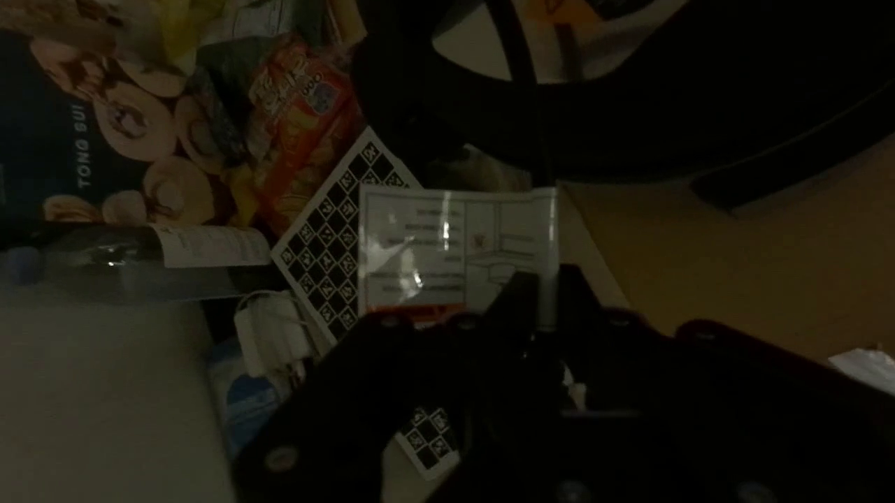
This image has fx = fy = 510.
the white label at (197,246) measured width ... 5 centimetres.
